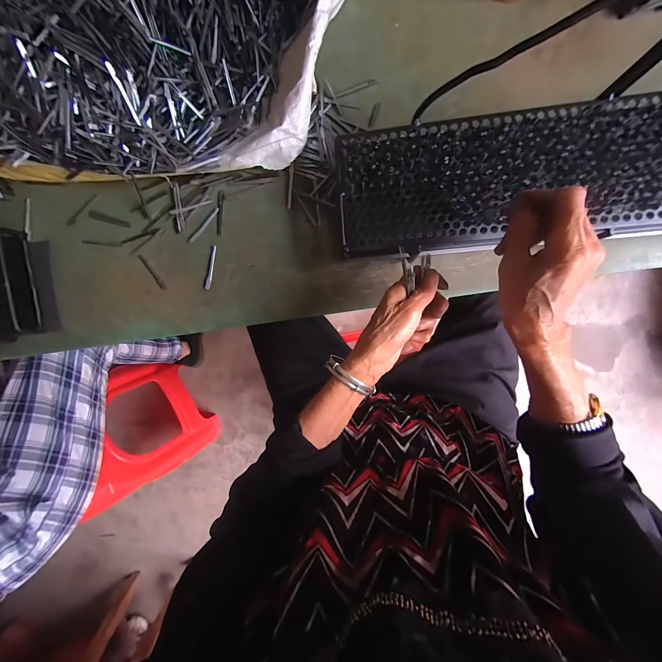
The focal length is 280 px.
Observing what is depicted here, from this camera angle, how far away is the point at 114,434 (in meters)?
1.072

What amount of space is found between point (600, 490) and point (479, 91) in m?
0.510

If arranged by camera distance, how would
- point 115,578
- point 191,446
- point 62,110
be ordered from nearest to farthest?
1. point 62,110
2. point 191,446
3. point 115,578

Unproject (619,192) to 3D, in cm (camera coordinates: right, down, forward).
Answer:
(31.3, -15.0, 30.3)

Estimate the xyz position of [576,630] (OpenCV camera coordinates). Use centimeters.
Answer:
(15.0, 18.3, 17.1)

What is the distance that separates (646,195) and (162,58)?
604 mm

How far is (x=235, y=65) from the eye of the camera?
0.389 m

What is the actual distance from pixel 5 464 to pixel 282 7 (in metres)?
0.872

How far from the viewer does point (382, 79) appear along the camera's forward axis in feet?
1.296

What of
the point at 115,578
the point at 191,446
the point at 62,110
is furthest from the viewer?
the point at 115,578

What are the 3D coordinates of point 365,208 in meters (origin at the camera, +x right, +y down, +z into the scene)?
(0.043, -0.152, 0.347)

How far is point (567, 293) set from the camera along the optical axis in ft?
0.772

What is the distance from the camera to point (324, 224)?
41.7 centimetres

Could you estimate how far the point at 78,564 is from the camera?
1248 millimetres

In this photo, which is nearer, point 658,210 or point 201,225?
point 658,210

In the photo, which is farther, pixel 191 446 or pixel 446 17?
pixel 191 446

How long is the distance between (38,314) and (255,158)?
41.0 centimetres

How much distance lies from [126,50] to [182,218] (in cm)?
19.9

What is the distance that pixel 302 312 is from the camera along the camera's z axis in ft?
1.412

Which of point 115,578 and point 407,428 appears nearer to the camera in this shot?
point 407,428

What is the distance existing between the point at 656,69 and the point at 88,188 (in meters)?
0.825

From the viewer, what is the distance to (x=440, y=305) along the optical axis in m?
0.321

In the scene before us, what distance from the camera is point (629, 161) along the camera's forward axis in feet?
0.976
